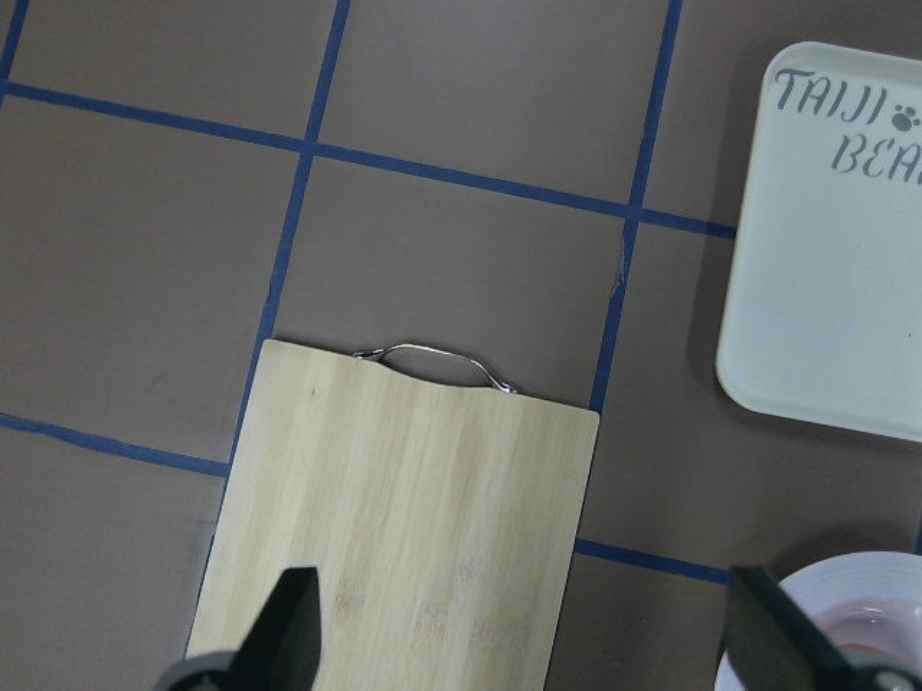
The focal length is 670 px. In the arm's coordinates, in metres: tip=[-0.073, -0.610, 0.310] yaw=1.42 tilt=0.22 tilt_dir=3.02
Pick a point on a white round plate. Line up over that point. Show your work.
White round plate: at (866, 593)
Spot straight below the gripper: (491, 476)
Gap right in the picture ≈ 0.241 m
Gap up in the picture ≈ -0.079 m
Picture right, in the arm's axes = (cos(yaw), sin(yaw)) = (cos(1.42), sin(1.42)) = (0.150, 0.989)
Picture up, in the arm's axes = (-sin(yaw), cos(yaw)) = (-0.989, 0.150)
Move = gap right · picture right + gap up · picture up = 0.241 · (0.150, 0.989) + (-0.079) · (-0.989, 0.150) = (0.114, 0.226) m
Target = tip + move = (-0.073, -0.610) + (0.114, 0.226) = (0.041, -0.384) m
Length of the move = √(0.114² + 0.226²) = 0.253 m
Lined up already (within 0.02 m)? 0.253 ≥ 0.02, so no
